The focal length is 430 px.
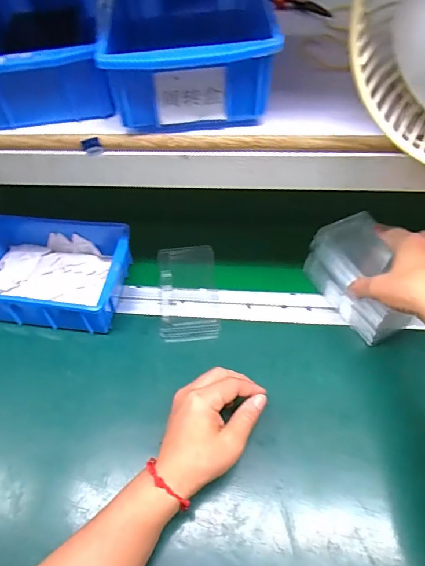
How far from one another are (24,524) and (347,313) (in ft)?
1.400

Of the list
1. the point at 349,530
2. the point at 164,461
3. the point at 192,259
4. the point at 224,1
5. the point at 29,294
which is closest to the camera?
the point at 164,461

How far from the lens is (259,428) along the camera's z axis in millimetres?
445

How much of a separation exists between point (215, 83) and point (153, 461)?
317mm

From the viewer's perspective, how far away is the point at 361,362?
0.497m

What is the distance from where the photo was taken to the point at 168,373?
0.495 m

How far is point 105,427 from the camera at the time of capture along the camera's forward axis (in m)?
0.466

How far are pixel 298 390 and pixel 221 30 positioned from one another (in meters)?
0.400

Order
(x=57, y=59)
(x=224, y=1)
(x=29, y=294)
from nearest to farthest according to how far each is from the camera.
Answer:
1. (x=57, y=59)
2. (x=224, y=1)
3. (x=29, y=294)

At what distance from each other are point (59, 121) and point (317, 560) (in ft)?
1.506

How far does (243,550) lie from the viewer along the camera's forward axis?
38.8 centimetres

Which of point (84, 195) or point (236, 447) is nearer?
point (236, 447)

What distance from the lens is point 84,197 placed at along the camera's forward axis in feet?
2.061

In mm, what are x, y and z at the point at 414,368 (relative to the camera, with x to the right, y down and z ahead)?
(229, 99, 498)

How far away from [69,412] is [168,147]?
12.10 inches

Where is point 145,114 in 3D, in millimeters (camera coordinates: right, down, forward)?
(-54, -134, 347)

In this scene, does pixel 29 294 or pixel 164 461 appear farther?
pixel 29 294

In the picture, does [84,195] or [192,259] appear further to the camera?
[84,195]

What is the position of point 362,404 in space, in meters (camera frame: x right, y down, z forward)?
(0.160, 0.131, 0.460)

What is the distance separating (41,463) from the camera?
436 mm

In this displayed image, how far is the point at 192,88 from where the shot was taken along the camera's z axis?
13.16 inches

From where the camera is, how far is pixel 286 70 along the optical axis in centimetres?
45.8

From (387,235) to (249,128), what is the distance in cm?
19.9
